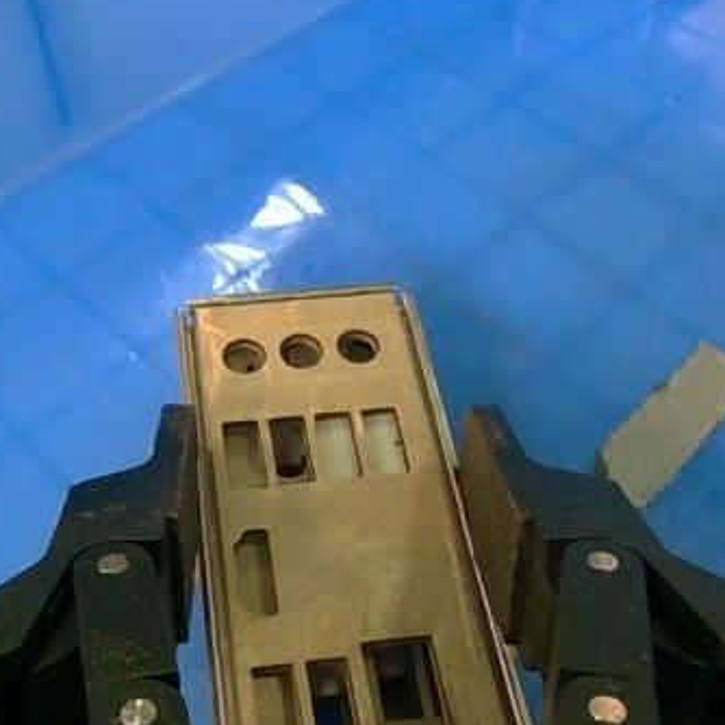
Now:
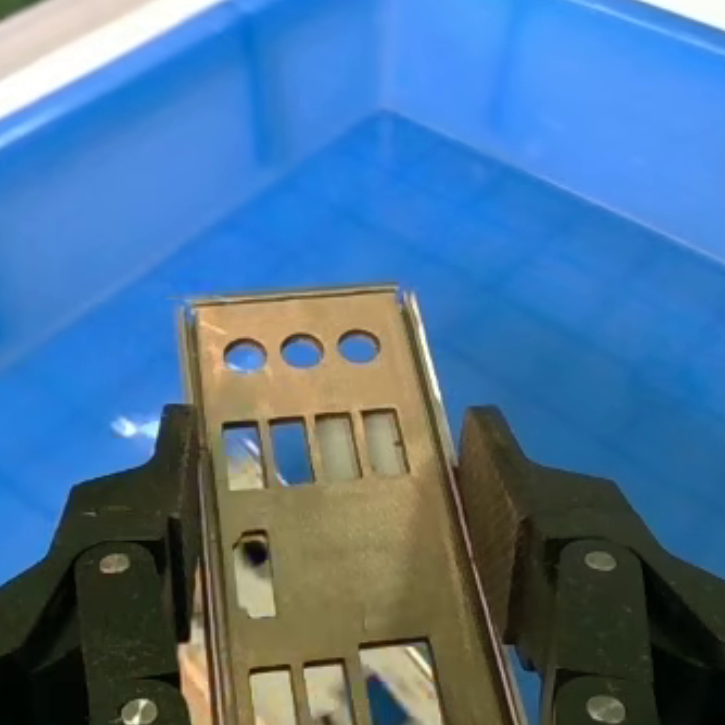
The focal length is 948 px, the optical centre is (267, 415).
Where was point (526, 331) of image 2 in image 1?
[708, 154]
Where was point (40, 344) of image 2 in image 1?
[107, 139]
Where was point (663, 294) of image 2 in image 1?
out of view
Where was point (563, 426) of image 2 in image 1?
out of view
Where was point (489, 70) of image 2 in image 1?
out of view
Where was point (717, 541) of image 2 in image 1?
out of view
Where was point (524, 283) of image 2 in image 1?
[707, 99]
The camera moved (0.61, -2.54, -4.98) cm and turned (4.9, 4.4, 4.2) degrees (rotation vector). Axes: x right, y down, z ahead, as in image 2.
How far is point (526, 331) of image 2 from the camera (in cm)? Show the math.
Match in image 1: (708, 154)
Lens distortion: small
Without the rotation = (708, 154) rotated by (-4.9, -4.4, -4.2) degrees = (598, 219)
Parallax in y = 219 - 331 = -112 px
Pixels from centre = 219 - 415 = -196 px
Depth = (focal length * move down - pixels from centre * move ahead) / parallax = (948 * (-2.54) - (-196) * (-4.98)) / (-112) = (-2407.92 - 976.08) / (-112) = -3384 / (-112) = 30.2 cm
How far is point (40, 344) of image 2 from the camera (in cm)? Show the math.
Match in image 1: (107, 139)
Lens distortion: small
Without the rotation = (107, 139) rotated by (-4.9, -4.4, -4.2) degrees = (18, 236)
Parallax in y = 236 - 344 = -108 px
Pixels from centre = 236 - 415 = -179 px
Depth = (focal length * move down - pixels from centre * move ahead) / parallax = (948 * (-2.54) - (-179) * (-4.98)) / (-108) = (-2407.92 - 891.42) / (-108) = -3299.34 / (-108) = 30.5 cm
